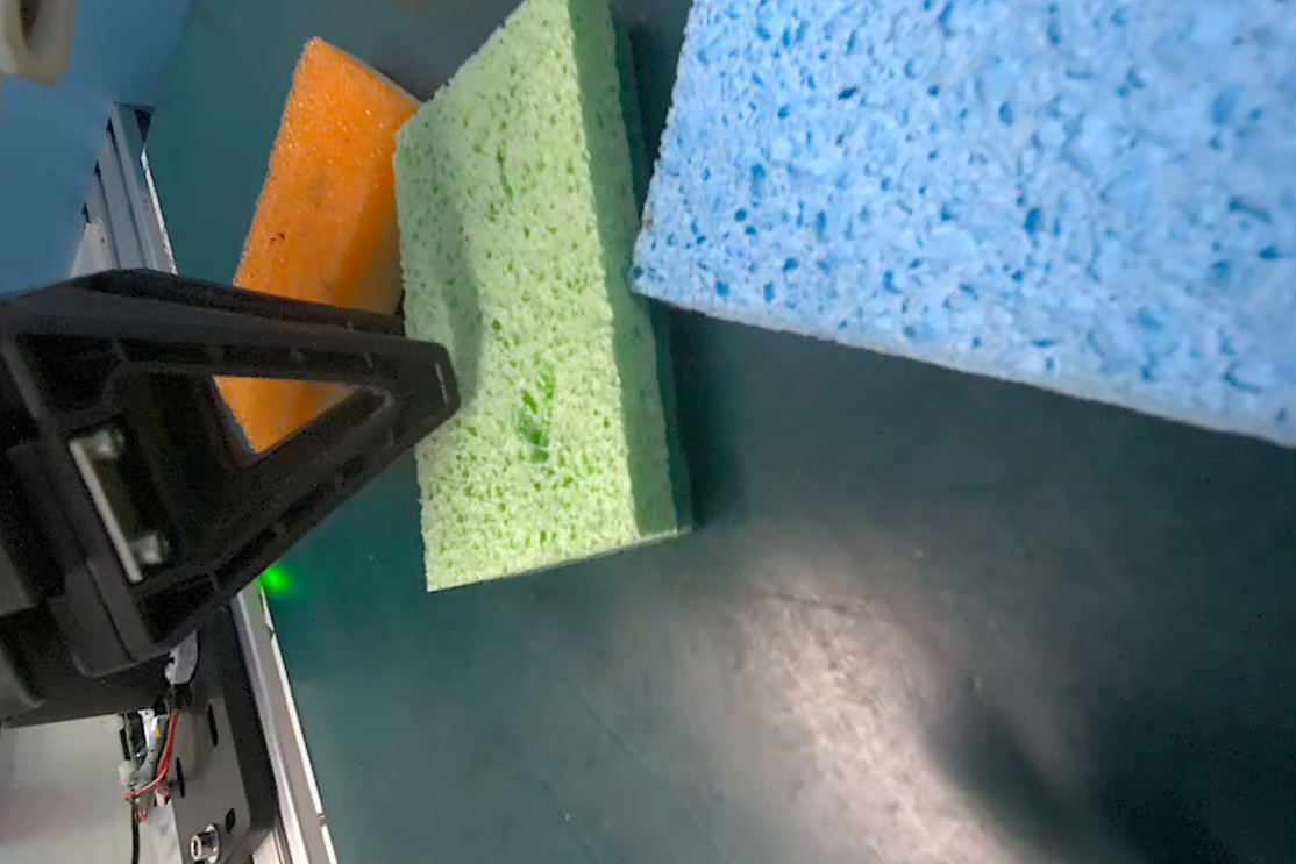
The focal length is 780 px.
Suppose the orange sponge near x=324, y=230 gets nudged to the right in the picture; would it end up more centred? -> yes
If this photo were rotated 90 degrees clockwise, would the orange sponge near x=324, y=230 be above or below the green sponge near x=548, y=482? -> above
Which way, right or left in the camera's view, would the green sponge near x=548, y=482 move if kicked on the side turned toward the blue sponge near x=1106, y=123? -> left
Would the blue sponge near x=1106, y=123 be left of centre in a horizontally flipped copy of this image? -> yes
